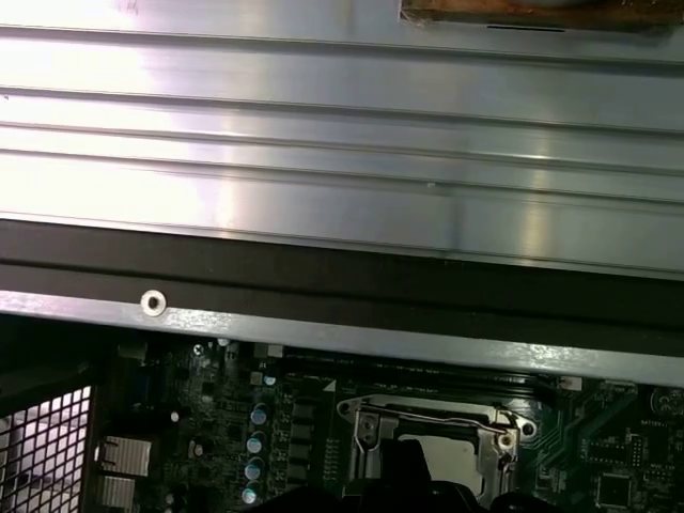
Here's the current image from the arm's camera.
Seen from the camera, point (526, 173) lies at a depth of 25.3 centimetres.
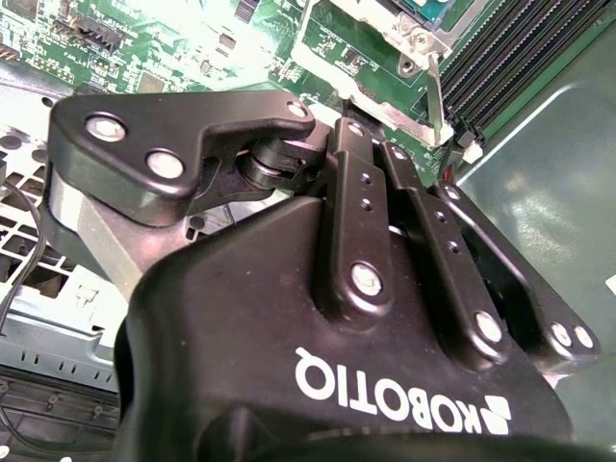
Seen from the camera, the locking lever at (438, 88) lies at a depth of 17.6 centimetres.
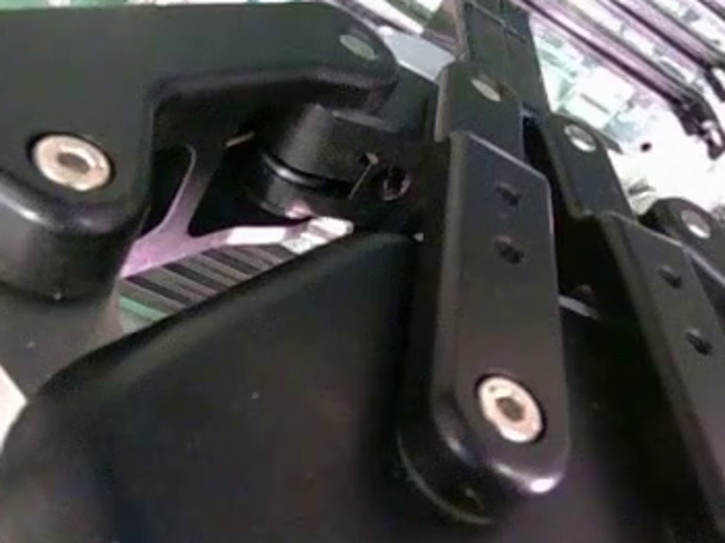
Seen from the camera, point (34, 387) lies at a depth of 6.7 centimetres.
